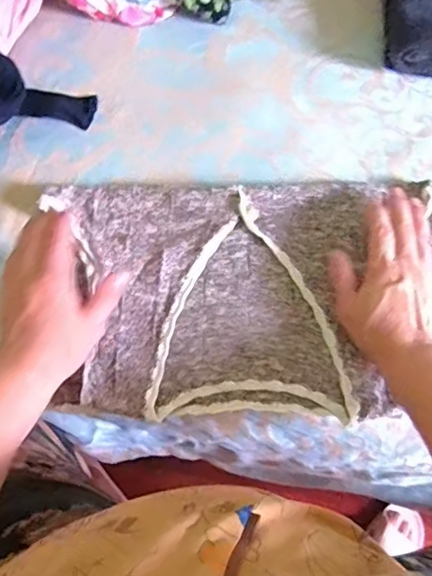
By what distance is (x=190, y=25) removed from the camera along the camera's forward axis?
0.664 metres

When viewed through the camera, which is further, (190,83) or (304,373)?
(190,83)

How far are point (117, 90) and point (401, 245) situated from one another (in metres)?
0.361

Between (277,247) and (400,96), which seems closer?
(277,247)

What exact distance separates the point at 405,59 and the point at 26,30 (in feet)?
1.416

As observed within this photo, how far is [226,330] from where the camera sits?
20.91 inches

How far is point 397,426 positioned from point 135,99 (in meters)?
0.447

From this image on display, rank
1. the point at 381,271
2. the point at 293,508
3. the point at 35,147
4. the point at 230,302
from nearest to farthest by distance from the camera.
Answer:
the point at 293,508 < the point at 381,271 < the point at 230,302 < the point at 35,147

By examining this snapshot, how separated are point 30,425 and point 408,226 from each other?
1.234 feet

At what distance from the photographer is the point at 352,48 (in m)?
0.652

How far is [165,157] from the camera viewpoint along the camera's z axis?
0.602 metres

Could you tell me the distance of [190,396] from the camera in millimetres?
524

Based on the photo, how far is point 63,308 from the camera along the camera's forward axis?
0.467 metres

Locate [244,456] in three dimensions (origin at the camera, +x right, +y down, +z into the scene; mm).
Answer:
(35, 207, 666)

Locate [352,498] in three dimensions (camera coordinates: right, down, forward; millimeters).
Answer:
(273, 421, 1078)

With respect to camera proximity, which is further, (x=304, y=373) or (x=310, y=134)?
(x=310, y=134)

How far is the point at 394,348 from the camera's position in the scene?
1.508 ft

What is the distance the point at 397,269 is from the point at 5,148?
0.428 metres

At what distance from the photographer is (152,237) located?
0.561 meters

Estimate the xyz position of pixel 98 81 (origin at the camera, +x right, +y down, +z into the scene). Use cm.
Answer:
(-13.4, -23.4, 63.9)

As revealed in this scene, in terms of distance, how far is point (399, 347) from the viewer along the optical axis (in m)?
0.457

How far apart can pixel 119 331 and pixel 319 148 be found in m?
0.294

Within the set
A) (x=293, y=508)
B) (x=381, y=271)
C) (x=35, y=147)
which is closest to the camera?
(x=293, y=508)
